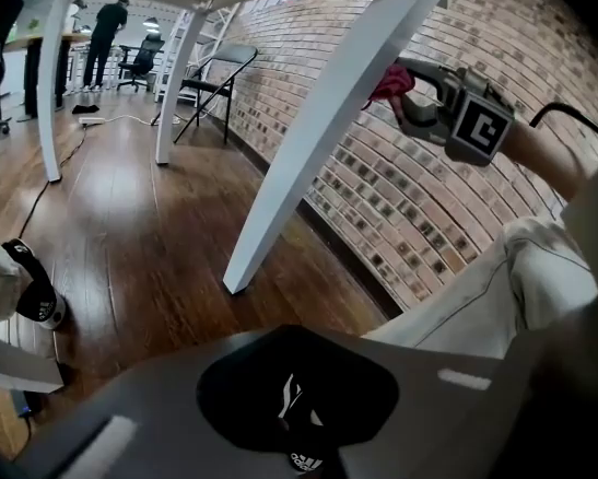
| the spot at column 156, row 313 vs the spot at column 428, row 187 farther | The spot at column 428, row 187. |
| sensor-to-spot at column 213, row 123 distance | 143 centimetres. |
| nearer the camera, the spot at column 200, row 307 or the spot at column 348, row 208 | The spot at column 200, row 307. |
